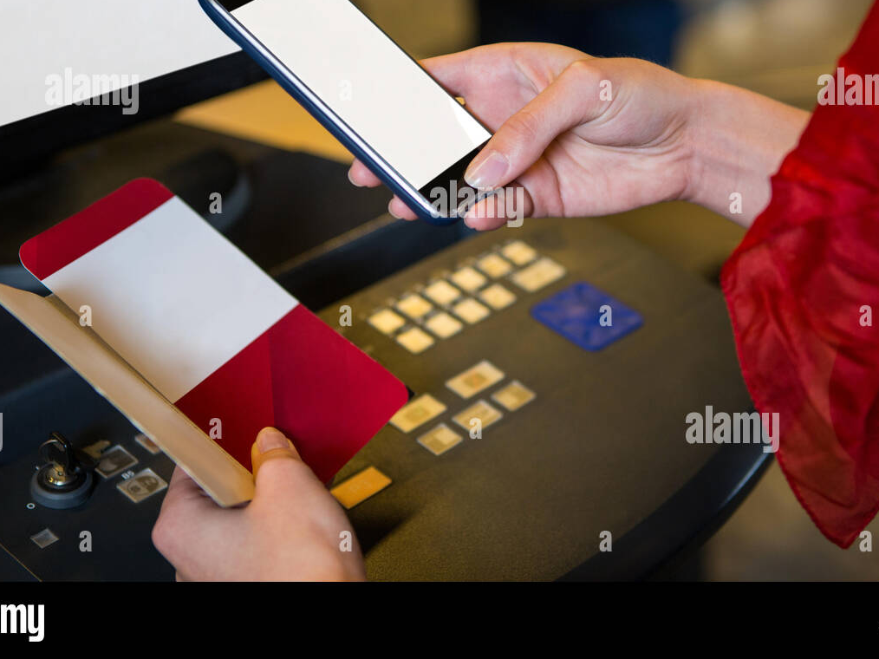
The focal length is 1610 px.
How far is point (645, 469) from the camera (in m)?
0.690
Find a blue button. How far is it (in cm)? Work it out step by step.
Position in the image: (586, 316)
Opposite edges: (532, 306), (641, 326)
Apparent size = sqrt((641 - 532)^2 + (326 - 306)^2) = 111 px
True size ≈ 5.3 cm
Depth = focal length * true size / apparent size = 1610 * 5.3 / 111 = 76.9 cm
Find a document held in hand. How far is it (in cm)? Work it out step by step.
Position in the image: (196, 341)
Opposite edges: (30, 239), (362, 442)
Apparent size = sqrt((362 - 30)^2 + (442 - 239)^2) = 389 px
True size ≈ 15.9 cm
Depth = focal length * true size / apparent size = 1610 * 15.9 / 389 = 65.8 cm
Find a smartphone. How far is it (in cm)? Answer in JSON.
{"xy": [349, 78], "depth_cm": 69.5}
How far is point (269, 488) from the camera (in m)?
0.608
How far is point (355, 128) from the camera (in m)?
0.683
